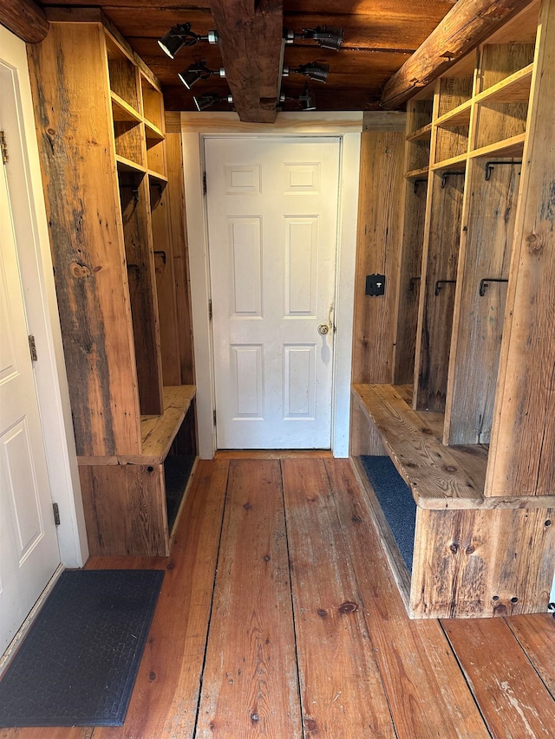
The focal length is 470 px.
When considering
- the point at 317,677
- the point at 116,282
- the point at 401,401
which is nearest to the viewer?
the point at 317,677

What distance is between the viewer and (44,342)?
6.41 ft

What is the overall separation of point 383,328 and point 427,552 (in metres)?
1.63

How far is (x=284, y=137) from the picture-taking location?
9.52ft

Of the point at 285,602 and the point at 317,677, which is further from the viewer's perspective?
the point at 285,602

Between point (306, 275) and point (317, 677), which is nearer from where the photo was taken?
point (317, 677)

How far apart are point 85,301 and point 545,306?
179 centimetres

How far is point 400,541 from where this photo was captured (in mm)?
2354

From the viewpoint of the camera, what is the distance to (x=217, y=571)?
223cm

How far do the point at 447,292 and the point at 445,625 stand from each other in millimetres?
1583

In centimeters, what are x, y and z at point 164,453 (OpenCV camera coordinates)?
(-53, 40, 224)

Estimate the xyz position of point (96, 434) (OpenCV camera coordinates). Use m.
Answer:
(-0.83, 0.30, 2.18)

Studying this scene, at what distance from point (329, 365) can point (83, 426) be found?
5.55 feet

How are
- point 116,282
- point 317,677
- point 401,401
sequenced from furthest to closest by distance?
point 401,401, point 116,282, point 317,677

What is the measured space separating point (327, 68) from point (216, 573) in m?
2.31

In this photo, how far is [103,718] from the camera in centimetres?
153

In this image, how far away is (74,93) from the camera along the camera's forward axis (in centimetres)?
183

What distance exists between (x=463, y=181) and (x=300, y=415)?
1.80 metres

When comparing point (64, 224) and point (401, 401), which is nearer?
point (64, 224)

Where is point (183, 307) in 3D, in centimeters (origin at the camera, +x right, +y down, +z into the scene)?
(-61, -41, 308)

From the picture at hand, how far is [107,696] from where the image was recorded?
1602 millimetres

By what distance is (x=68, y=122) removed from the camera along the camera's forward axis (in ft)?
6.10

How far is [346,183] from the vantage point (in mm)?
2930
